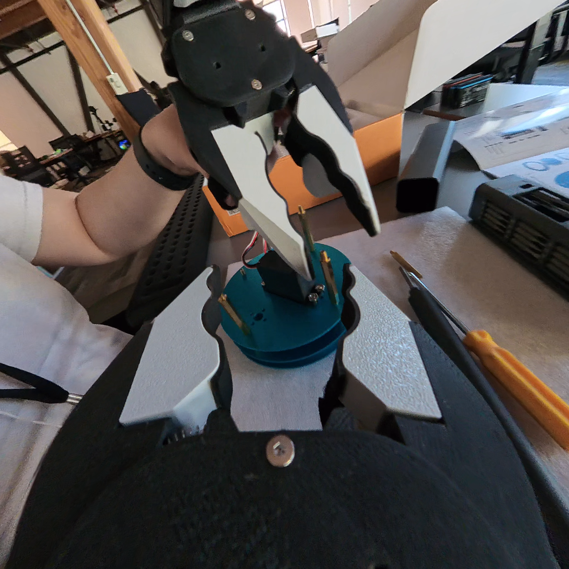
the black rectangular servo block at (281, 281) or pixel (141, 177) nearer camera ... black rectangular servo block at (281, 281)
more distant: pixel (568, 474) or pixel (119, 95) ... pixel (119, 95)
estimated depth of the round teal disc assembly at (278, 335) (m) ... 0.171
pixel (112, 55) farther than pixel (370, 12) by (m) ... 1.310
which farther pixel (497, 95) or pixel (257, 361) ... pixel (497, 95)
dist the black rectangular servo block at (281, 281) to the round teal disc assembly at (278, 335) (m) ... 0.040
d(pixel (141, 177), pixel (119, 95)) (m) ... 1.796
